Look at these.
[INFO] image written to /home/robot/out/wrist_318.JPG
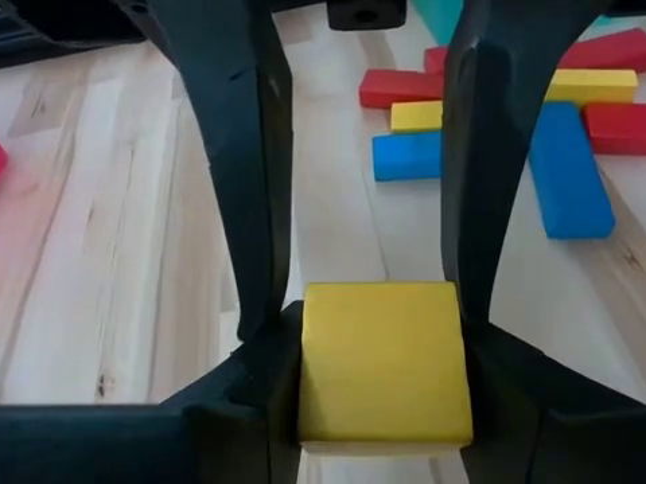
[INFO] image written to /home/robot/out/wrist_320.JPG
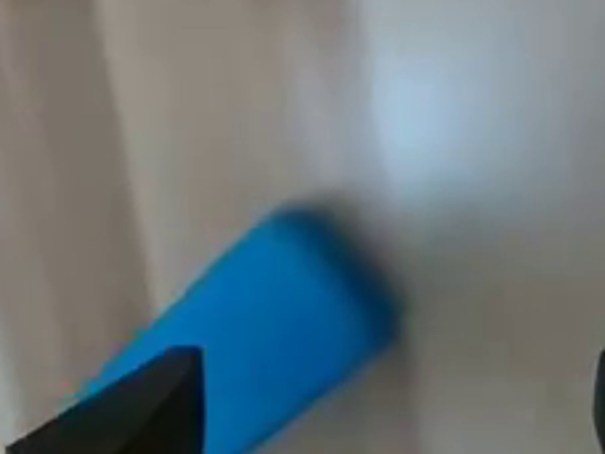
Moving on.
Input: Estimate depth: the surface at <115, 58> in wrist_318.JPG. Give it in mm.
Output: 396
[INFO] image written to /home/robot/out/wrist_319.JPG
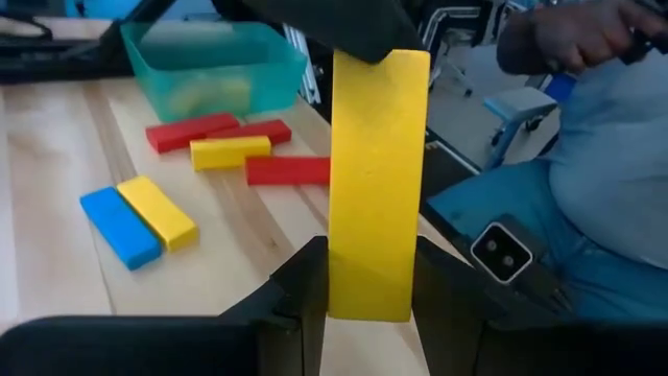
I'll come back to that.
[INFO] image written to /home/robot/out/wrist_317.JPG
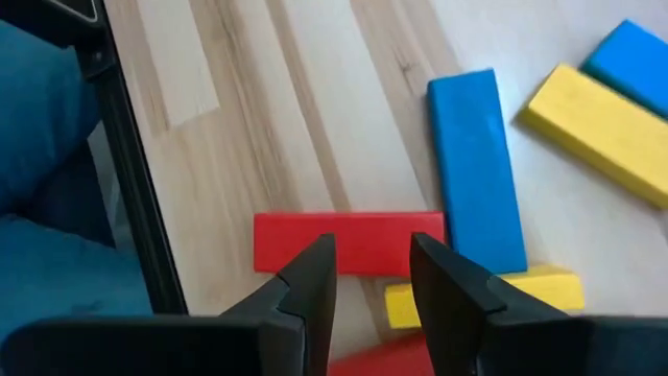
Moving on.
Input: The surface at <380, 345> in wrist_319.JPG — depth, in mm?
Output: 241
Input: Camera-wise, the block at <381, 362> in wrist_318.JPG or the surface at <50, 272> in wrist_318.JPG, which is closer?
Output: block at <381, 362> in wrist_318.JPG
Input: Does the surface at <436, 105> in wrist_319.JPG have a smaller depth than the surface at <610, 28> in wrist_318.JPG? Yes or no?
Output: no
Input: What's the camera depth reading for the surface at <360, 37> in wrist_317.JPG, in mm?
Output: 175
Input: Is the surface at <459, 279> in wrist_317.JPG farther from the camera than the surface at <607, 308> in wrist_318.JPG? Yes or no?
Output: no
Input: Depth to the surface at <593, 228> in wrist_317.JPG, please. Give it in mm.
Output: 148
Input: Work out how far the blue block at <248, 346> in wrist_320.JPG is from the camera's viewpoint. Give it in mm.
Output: 126
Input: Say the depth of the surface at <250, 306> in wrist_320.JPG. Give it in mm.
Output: 125
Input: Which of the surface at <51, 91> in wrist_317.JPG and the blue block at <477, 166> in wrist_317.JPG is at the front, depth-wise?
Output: blue block at <477, 166> in wrist_317.JPG
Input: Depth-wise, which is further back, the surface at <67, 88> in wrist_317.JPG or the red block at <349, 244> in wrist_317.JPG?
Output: surface at <67, 88> in wrist_317.JPG
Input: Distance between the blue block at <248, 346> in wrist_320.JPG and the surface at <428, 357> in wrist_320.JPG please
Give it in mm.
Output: 27
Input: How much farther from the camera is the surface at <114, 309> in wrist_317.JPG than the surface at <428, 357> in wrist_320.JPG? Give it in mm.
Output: 347
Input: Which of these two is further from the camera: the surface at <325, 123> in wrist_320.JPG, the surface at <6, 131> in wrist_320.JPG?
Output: surface at <6, 131> in wrist_320.JPG
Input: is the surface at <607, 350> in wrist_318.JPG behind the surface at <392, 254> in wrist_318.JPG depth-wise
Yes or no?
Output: no
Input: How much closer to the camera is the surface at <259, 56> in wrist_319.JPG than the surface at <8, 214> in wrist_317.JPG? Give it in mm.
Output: 88
